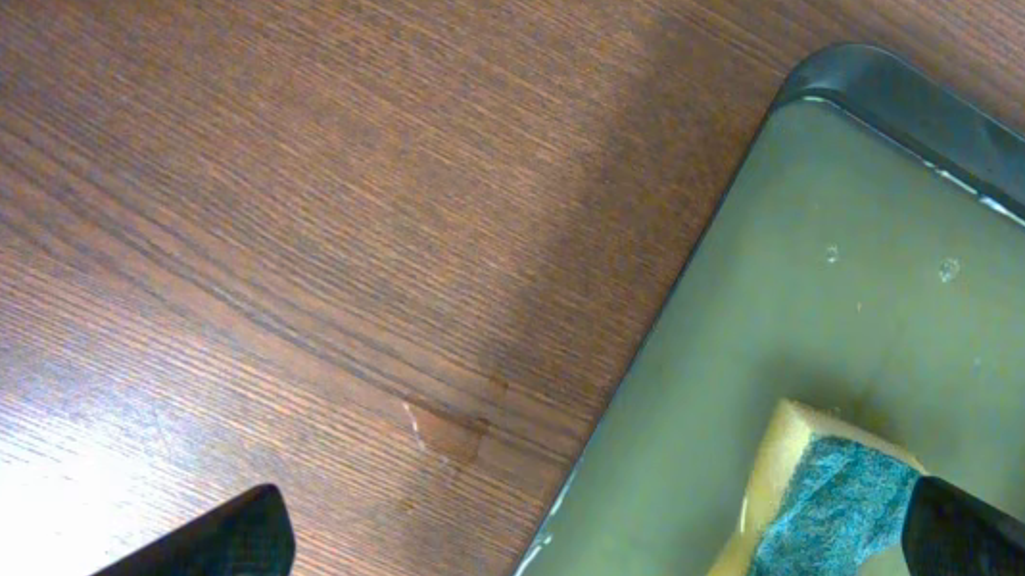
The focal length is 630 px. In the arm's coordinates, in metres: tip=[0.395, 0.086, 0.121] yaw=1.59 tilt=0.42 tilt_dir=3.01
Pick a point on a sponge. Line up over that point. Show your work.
Sponge: at (834, 477)
Going straight down, the gripper lands at: (575, 373)
Offset right in the image ≈ 0.084 m
Offset up in the image ≈ -0.030 m
Image right, in the arm's axes = (cos(yaw), sin(yaw)) = (cos(1.59), sin(1.59)) = (-0.019, 1.000)
Image up, in the arm's axes = (-sin(yaw), cos(yaw)) = (-1.000, -0.019)
Move = offset right × image right + offset up × image up = 0.084 × (-0.019, 1.000) + (-0.030) × (-1.000, -0.019) = (0.028, 0.085) m
New position = tip + move = (0.395, 0.086) + (0.028, 0.085) = (0.423, 0.171) m
Distance to move = √(0.028² + 0.085²) = 0.089 m
Lined up before moving (within 0.02 m)? 0.089 ≥ 0.02, so no
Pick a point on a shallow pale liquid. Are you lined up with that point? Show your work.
Shallow pale liquid: at (872, 302)
Going straight down, the gripper lands at: (575, 373)
Offset right in the image ≈ 0.109 m
Offset up in the image ≈ 0.027 m
Image right, in the arm's axes = (cos(yaw), sin(yaw)) = (cos(1.59), sin(1.59)) = (-0.019, 1.000)
Image up, in the arm's axes = (-sin(yaw), cos(yaw)) = (-1.000, -0.019)
Move = offset right × image right + offset up × image up = 0.109 × (-0.019, 1.000) + 0.027 × (-1.000, -0.019) = (-0.029, 0.108) m
New position = tip + move = (0.395, 0.086) + (-0.029, 0.108) = (0.366, 0.194) m
Distance to move = √((-0.029)² + 0.108²) = 0.112 m
Lined up (within 0.02 m)? 0.112 ≥ 0.02, so no
